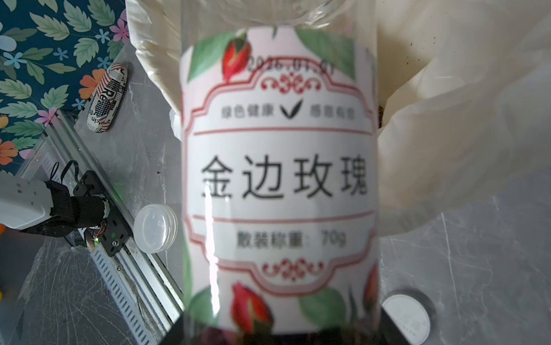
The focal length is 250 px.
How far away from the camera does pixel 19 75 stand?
1.829ft

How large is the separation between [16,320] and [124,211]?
16.19 inches

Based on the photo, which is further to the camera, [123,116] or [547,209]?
[123,116]

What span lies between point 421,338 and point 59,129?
0.90 metres

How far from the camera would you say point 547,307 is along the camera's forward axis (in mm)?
311

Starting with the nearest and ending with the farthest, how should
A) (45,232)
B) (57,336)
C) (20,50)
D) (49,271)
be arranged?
(45,232), (20,50), (57,336), (49,271)

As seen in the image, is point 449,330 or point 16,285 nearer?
point 449,330

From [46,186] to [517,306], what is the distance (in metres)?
0.77

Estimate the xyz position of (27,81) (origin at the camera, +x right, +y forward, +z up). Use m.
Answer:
(-0.591, 0.573, 0.202)

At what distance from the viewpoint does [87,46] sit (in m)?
0.61

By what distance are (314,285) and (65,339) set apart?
0.77 m

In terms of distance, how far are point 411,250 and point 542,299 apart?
0.492ft

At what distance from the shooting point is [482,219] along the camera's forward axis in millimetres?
340

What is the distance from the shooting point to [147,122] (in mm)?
555

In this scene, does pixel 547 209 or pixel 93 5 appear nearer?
pixel 547 209

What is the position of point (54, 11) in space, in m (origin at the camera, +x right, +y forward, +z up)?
(-0.491, 0.525, 0.332)

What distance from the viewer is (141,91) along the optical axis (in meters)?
0.57

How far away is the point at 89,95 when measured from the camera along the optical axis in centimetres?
68.8

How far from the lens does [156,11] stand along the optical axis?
17.6cm

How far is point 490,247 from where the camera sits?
334 mm

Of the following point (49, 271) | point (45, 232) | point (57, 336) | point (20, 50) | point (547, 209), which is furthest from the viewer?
point (49, 271)

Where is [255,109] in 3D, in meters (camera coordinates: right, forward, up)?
(-0.005, 0.056, 0.014)

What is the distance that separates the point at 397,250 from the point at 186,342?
0.38 meters
